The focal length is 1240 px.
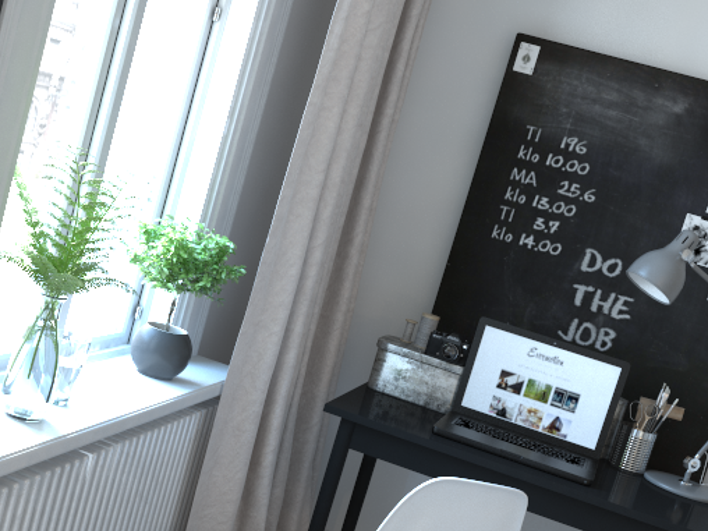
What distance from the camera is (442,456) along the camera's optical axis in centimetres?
331

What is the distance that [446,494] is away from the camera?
8.84 ft

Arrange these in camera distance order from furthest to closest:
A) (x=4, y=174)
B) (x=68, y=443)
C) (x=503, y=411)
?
1. (x=503, y=411)
2. (x=68, y=443)
3. (x=4, y=174)

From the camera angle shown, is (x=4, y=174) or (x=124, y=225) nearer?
(x=4, y=174)

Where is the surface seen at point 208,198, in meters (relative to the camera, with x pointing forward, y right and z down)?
(3.29, -0.39, -0.18)

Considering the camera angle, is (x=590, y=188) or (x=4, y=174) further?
(x=590, y=188)

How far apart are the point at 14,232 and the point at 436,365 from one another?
1.48 meters

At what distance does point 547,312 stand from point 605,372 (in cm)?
41

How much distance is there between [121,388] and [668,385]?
1776 millimetres

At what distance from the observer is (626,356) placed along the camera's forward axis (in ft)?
12.6

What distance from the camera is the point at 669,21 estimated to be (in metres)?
3.84

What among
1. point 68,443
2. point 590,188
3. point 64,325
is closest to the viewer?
point 68,443

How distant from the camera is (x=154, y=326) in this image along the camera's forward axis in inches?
124

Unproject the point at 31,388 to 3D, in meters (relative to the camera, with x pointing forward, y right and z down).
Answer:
(2.37, -0.63, 0.24)

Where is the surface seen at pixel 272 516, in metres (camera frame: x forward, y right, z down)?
(3.72, -0.25, 0.76)

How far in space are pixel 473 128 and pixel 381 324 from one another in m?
0.69

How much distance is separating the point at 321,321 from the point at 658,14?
4.53 ft

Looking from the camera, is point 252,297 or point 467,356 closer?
point 252,297

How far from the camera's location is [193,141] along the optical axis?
3263 millimetres

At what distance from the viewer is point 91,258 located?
7.93 ft

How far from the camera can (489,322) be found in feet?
11.8

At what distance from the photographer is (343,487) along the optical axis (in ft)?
13.5

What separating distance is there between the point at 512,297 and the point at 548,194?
34 centimetres
